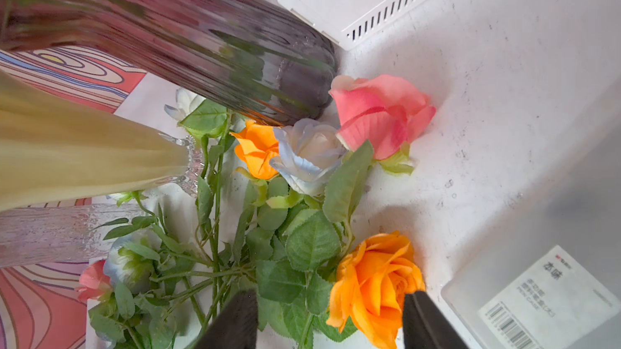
Input: Lateral shift needed to align the end effector with the barcode label at pixel <499, 316>? A rough figure will do. Write numbers in words.
Output: Right by ninety millimetres
Input: pointing line of jaws within 30 millimetres of the orange bloom at pixel <377, 272>
(Y/N)
Output: N
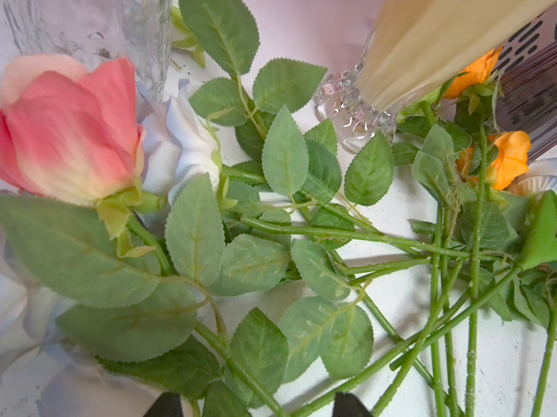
Input: Lateral shift needed to align the end effector with the stem at pixel <553, 311>? A rough figure will do. Write numbers in words.
Output: Right by two hundred eighty-five millimetres
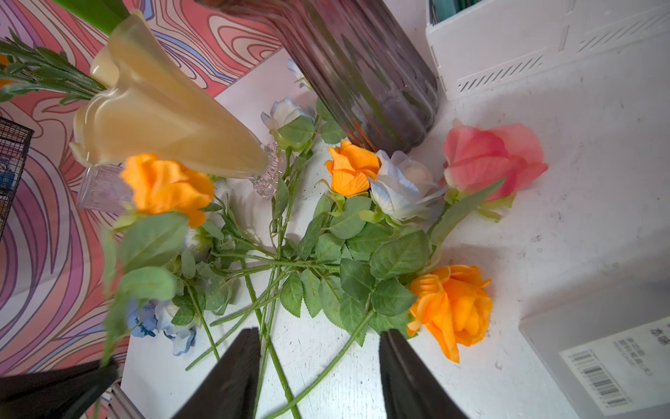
Input: Lateral shift needed to align the end effector with the barcode label at pixel <598, 376>? A rough figure will do. Write numbers in words.
Output: Right by one hundred sixty-three millimetres
